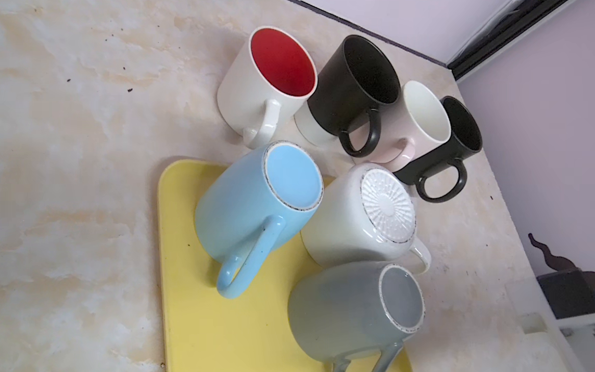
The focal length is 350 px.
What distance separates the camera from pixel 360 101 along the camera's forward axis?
403 millimetres

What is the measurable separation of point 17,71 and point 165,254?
198 millimetres

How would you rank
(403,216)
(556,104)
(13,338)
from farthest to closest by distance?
(556,104)
(403,216)
(13,338)

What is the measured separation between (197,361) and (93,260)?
114 millimetres

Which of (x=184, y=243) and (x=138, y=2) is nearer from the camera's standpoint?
(x=184, y=243)

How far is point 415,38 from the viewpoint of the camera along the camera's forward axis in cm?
79.9

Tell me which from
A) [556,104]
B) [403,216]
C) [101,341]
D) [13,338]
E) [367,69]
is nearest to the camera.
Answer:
[13,338]

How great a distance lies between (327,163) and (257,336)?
0.24 metres

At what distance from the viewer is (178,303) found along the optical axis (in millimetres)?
276

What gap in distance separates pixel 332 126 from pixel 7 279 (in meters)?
0.36

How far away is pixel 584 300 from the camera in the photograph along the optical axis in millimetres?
260

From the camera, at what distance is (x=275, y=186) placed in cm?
25.8

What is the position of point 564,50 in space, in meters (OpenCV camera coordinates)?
(0.485, -0.230, 0.765)

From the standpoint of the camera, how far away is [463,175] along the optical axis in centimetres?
50.4

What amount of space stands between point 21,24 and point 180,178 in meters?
0.20

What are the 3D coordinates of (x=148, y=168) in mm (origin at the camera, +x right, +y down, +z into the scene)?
(-142, -15, 313)

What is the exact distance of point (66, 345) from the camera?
21.7 centimetres

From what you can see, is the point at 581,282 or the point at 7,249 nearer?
the point at 7,249

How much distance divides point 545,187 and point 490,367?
39.8 cm

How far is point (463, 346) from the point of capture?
48.4 centimetres

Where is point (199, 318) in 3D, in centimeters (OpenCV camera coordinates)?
(-8.5, 10.6, 28.2)

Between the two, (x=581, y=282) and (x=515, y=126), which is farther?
(x=515, y=126)

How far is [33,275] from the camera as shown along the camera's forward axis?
0.22m
